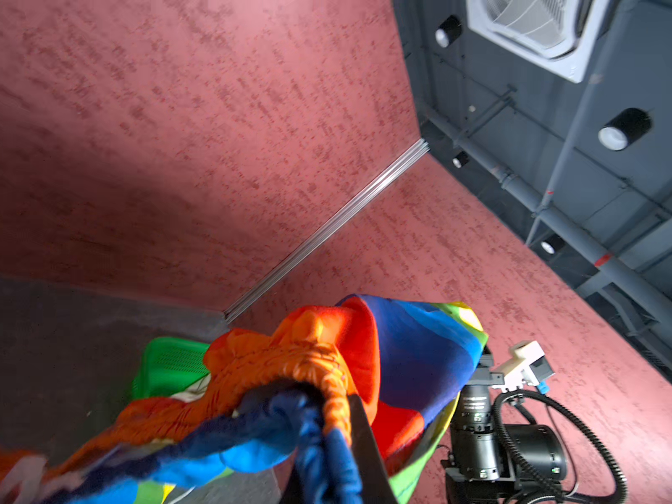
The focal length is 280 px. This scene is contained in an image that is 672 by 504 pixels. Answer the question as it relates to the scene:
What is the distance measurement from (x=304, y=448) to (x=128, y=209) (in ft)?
2.390

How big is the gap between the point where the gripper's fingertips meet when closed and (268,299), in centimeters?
102.6

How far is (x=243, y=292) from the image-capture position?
1.088m

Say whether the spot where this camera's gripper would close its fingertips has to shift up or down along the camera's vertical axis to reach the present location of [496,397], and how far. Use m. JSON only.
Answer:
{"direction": "down", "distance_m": 0.135}

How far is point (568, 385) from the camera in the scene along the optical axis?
65.3 cm

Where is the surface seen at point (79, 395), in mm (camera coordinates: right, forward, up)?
(-509, 562, -266)

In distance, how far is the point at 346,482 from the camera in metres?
0.060

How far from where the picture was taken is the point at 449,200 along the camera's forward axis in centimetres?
89.4

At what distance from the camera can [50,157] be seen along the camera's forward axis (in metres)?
0.492

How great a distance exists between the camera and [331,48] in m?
0.586

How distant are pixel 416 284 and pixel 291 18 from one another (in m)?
0.684

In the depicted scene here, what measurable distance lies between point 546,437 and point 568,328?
437mm

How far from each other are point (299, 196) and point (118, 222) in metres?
0.450

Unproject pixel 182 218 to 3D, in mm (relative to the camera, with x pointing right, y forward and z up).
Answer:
(-386, 713, 80)

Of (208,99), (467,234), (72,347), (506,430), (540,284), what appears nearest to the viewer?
(506,430)

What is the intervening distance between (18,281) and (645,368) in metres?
1.340

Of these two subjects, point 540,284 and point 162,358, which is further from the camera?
point 540,284

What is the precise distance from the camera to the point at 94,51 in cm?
42.4

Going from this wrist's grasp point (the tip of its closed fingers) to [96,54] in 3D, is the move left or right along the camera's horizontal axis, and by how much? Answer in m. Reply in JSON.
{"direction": "left", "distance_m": 0.363}

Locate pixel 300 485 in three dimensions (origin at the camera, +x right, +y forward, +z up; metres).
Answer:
(-0.008, 0.061, -0.047)

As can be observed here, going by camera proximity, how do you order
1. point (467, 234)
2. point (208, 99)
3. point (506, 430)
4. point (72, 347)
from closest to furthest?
point (506, 430) < point (208, 99) < point (72, 347) < point (467, 234)

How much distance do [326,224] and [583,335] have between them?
769 mm

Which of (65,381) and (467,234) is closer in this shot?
(65,381)

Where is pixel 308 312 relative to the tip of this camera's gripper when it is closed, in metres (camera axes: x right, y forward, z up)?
(-0.012, 0.032, 0.025)

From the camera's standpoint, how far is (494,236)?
31.83 inches

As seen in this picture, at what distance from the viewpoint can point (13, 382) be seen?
1.619 ft

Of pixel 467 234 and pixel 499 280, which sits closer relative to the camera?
pixel 499 280
